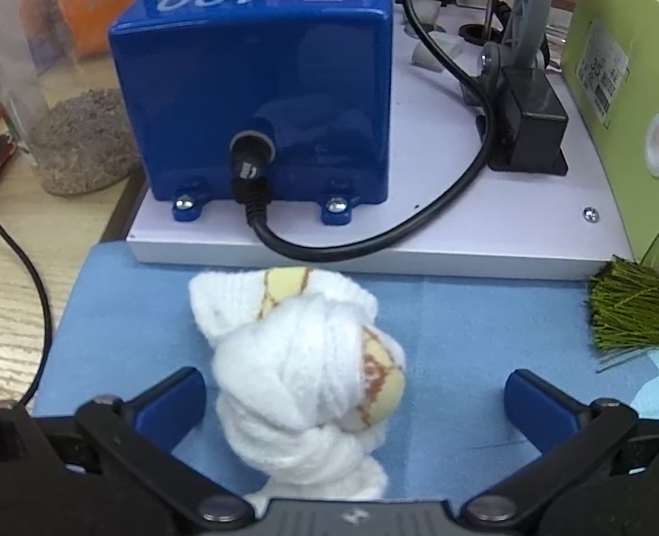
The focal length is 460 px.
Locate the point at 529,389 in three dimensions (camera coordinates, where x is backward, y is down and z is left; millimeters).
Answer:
(-118, 35, -56)

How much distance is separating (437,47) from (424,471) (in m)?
0.204

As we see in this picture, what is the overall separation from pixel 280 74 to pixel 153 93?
47mm

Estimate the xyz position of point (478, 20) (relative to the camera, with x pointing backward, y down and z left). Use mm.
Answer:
(-292, -183, -108)

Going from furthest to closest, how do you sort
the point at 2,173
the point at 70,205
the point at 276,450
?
the point at 2,173
the point at 70,205
the point at 276,450

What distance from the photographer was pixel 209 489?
0.214 feet

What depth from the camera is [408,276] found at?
0.587ft

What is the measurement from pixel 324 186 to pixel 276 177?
1.9cm

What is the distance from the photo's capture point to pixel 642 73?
0.147 metres

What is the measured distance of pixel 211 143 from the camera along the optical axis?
16.3 cm

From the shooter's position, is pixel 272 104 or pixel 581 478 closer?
pixel 581 478

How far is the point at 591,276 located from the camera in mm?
168

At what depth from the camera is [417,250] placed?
0.169m

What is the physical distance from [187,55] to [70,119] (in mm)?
102

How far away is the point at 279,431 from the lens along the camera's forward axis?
0.107 m

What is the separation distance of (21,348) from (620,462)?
0.224 m

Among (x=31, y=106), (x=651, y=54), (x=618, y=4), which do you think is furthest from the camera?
(x=31, y=106)

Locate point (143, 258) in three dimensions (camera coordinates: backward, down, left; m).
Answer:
(-0.186, -0.004, 0.080)

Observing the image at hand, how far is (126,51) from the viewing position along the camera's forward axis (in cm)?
13.3

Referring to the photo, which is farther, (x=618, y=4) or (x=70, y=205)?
(x=70, y=205)

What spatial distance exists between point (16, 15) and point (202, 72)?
10.9 centimetres

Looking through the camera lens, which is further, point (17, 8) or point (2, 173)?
point (2, 173)

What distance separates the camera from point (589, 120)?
0.681 feet
